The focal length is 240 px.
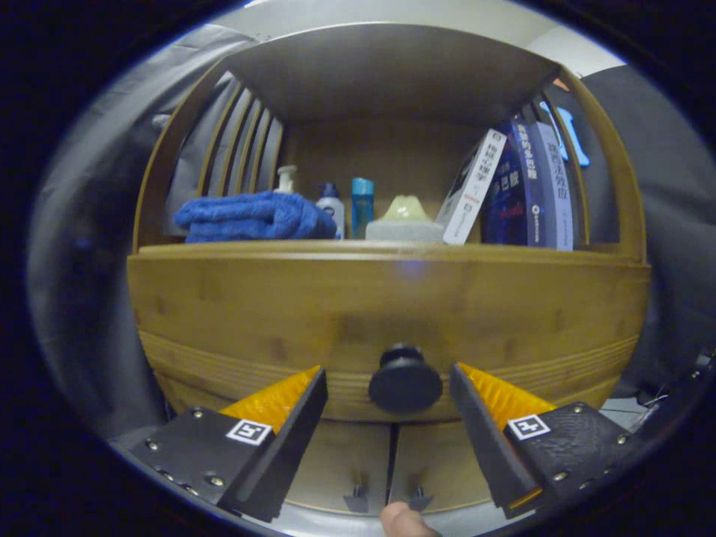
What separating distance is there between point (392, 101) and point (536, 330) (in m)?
0.552

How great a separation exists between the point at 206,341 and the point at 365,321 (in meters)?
0.131

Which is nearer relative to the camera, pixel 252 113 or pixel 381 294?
pixel 381 294

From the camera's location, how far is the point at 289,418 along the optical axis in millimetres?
83

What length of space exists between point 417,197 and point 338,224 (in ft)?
0.622

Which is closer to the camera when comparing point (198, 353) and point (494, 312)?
point (494, 312)

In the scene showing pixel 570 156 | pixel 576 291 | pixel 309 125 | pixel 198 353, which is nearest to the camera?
pixel 576 291

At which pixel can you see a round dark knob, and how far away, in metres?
[405,378], 0.105 metres

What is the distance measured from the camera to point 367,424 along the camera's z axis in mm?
153

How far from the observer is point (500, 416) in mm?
71

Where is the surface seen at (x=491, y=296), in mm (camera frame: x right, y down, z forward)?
(82, 20, 135)

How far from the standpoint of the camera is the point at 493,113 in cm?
38.8

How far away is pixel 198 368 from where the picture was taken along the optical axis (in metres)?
0.163

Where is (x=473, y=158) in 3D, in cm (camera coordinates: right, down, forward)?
(19.4, -22.4, 35.1)

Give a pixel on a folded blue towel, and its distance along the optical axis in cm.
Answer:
(253,216), 22.1 cm

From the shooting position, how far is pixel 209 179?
0.970 feet

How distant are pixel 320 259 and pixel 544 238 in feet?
1.067

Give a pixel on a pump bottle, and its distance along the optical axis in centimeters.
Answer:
(287, 178), 44.9 centimeters

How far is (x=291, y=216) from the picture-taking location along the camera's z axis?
223 mm

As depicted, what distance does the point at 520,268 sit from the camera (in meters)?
0.132

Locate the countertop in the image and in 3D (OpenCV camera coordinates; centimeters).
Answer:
(384,250), at (1.6, -1.3, 14.8)

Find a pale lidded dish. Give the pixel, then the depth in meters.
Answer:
[405,219], 0.210 meters
